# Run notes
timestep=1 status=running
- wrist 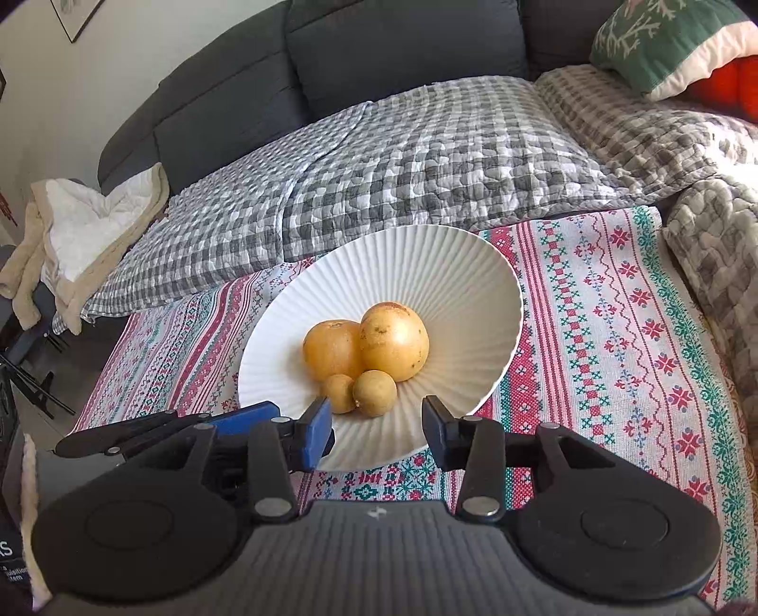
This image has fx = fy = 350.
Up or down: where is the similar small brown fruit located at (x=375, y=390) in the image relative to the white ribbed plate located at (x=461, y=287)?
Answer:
Down
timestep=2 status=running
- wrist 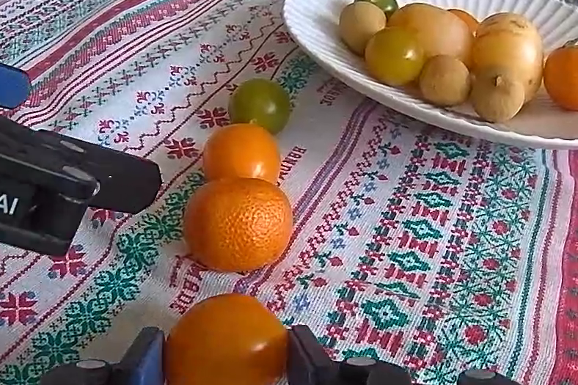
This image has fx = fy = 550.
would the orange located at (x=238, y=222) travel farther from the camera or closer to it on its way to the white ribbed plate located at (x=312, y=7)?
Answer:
Farther
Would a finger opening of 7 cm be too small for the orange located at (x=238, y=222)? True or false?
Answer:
False
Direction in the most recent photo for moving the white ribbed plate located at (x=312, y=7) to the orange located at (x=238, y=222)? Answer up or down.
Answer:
Down
